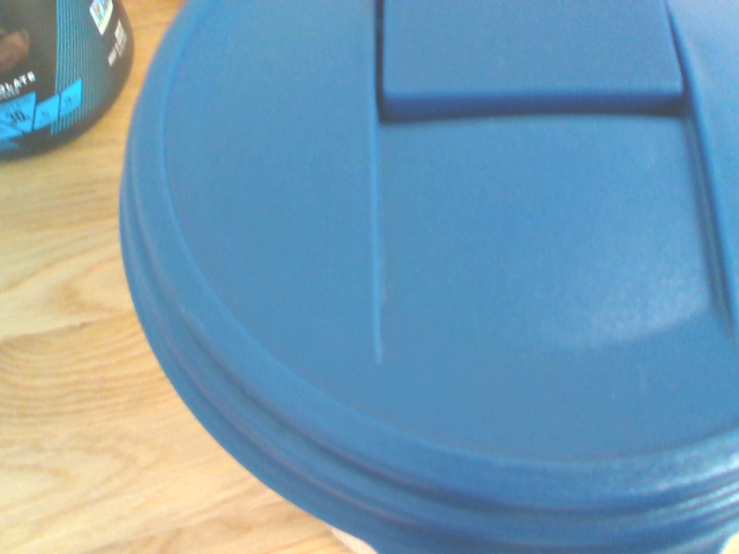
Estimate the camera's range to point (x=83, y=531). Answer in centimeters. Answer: 27.8 centimeters
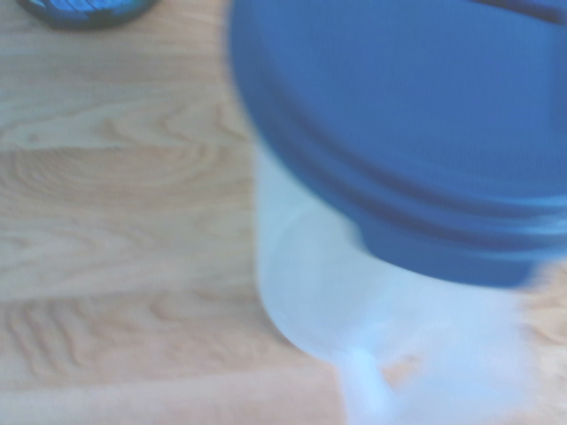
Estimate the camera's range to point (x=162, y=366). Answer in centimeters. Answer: 29.4 centimeters
